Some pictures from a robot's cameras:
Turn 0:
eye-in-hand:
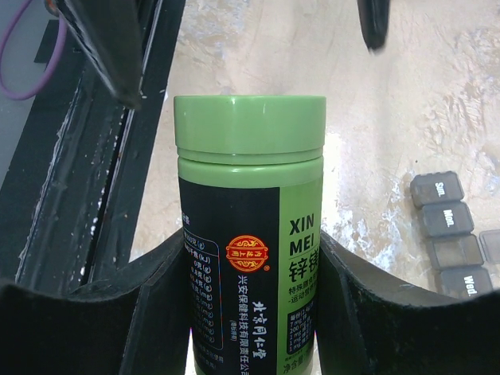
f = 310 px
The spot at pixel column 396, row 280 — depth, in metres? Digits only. 0.083
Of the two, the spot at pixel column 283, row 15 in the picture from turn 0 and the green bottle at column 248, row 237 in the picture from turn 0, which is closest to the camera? green bottle at column 248, row 237 in the picture from turn 0
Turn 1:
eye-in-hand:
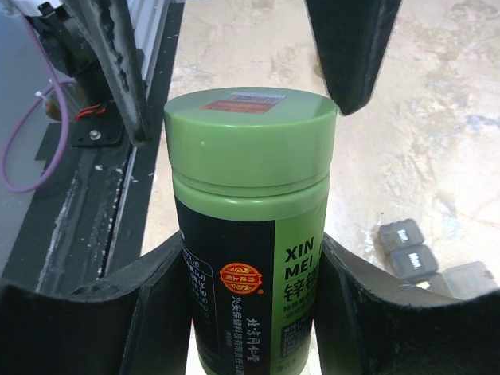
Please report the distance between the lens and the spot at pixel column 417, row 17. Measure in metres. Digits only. 0.520
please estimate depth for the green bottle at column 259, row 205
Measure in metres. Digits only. 0.079
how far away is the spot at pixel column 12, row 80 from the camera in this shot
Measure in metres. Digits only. 0.515
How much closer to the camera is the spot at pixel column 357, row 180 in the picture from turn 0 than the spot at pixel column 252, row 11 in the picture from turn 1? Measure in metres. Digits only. 0.264
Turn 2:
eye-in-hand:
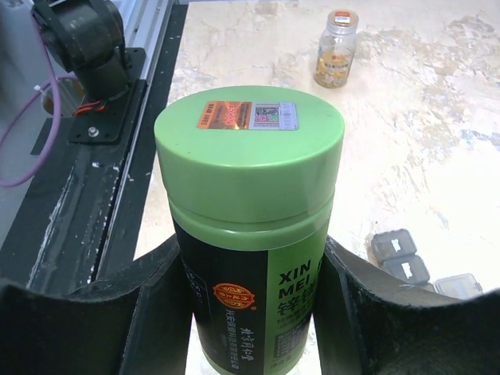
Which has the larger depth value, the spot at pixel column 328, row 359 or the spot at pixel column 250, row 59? spot at pixel column 250, row 59
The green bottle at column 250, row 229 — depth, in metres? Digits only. 0.074
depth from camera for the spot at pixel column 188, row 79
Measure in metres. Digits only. 0.496
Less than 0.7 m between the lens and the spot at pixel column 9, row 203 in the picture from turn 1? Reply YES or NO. YES
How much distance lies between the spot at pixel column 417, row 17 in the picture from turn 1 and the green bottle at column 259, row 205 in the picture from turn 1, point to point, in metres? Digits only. 0.597
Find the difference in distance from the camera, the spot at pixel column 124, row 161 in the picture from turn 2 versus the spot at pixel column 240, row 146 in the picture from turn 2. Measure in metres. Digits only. 0.347
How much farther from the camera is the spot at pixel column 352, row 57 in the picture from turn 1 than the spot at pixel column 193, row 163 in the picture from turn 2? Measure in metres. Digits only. 0.026
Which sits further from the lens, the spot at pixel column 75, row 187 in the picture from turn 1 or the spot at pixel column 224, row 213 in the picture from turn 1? spot at pixel column 75, row 187 in the picture from turn 1
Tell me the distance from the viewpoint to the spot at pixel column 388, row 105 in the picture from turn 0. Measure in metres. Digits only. 0.330
